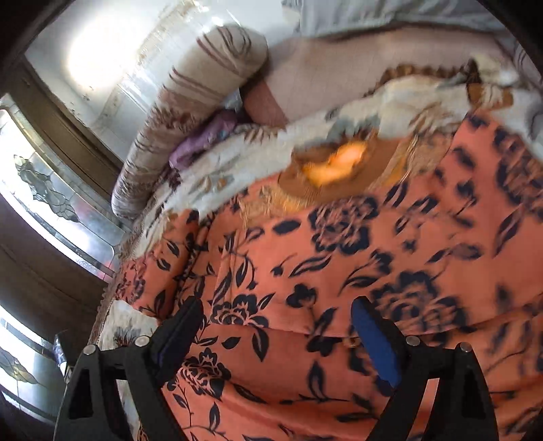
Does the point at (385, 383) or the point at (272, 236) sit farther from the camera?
point at (272, 236)

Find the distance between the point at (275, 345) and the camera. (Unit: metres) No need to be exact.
0.16

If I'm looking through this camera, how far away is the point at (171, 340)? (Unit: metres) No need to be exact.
0.07

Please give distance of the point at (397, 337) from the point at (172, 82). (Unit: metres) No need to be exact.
0.46

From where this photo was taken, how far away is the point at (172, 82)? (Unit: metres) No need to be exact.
0.28

